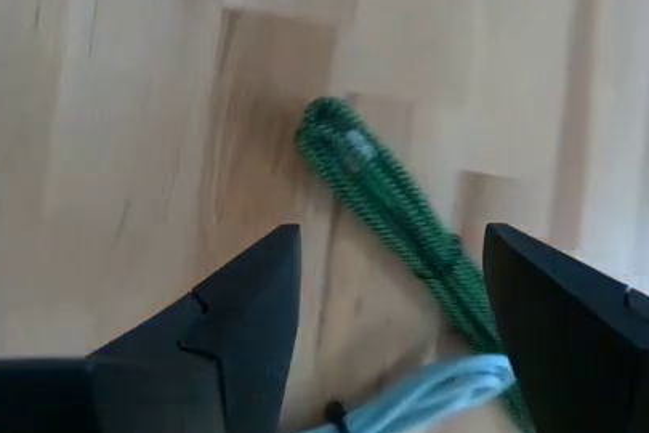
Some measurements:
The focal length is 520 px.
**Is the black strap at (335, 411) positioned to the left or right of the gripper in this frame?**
Left

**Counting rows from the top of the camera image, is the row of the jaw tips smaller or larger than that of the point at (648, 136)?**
Larger

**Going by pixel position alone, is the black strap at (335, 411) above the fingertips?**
No

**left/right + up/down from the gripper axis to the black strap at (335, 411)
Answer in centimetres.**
Left by 1.6 centimetres, then down by 8.4 centimetres

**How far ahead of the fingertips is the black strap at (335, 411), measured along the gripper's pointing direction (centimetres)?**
3.5 centimetres

